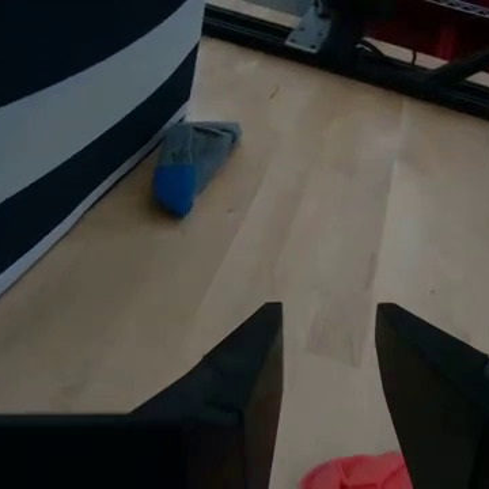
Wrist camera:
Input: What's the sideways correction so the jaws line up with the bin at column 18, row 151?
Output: About 17.0 cm left.
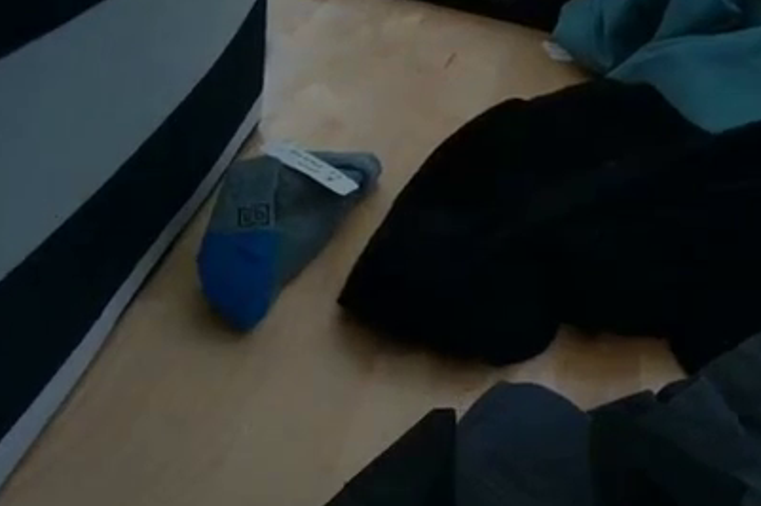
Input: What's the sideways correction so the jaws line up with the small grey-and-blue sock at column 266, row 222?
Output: About 10.7 cm left.
